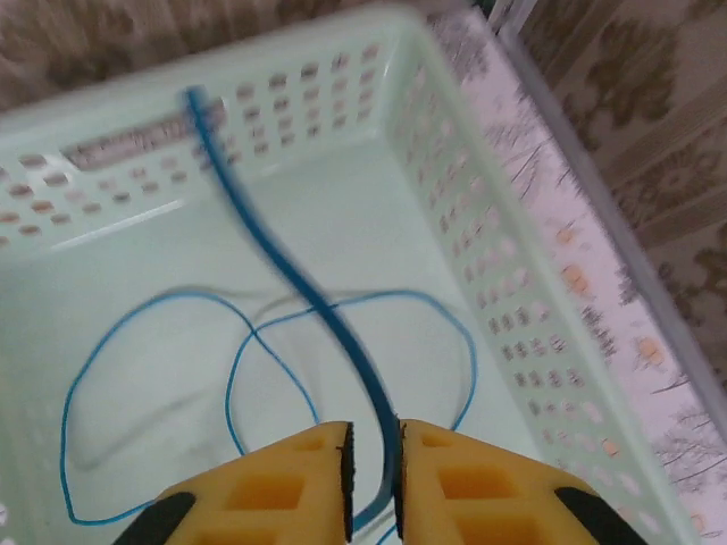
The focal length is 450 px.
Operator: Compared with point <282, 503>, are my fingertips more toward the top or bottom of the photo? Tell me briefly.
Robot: The fingertips are closer to the top edge than point <282, 503>.
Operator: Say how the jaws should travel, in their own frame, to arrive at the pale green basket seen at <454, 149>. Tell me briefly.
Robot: Looks like 40 mm right, 37 mm up and 137 mm forward.
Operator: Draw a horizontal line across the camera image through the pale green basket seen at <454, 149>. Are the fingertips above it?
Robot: No.
